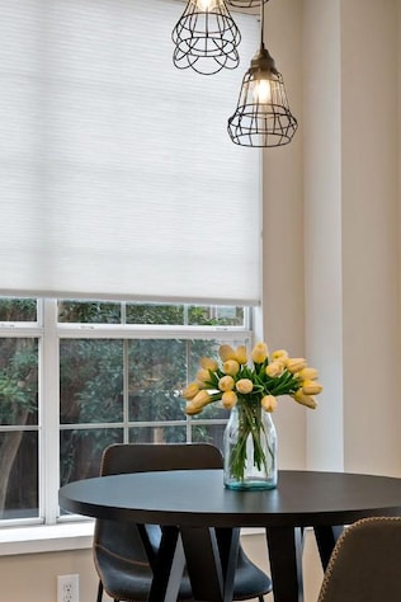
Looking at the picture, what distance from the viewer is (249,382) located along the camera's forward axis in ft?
8.18

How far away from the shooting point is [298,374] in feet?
8.58

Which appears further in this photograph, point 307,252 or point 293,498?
point 307,252

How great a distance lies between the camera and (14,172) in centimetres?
381

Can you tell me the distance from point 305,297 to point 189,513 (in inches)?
92.0

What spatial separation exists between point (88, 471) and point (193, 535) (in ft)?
5.71

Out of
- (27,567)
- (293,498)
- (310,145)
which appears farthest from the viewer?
(310,145)

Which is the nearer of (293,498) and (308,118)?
(293,498)

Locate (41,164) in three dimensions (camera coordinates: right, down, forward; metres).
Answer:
(-0.62, -0.53, 3.86)

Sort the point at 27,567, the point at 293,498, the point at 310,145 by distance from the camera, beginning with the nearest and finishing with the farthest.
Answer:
the point at 293,498
the point at 27,567
the point at 310,145

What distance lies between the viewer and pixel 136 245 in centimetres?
400

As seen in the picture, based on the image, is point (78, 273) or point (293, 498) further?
point (78, 273)

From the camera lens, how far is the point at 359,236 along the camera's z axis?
4090 mm

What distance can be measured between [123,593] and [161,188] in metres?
1.79

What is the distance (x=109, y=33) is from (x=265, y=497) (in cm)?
234

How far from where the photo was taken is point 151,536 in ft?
10.1

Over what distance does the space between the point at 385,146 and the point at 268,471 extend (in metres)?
2.05

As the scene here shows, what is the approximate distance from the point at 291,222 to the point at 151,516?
7.88 ft

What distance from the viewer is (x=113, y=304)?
404 cm

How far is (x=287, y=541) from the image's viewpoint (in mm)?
2779

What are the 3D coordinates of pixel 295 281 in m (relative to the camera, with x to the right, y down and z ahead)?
(0.42, -0.09, 4.31)

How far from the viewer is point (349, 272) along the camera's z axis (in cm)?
405

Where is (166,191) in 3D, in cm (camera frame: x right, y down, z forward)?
(-14, -45, 407)
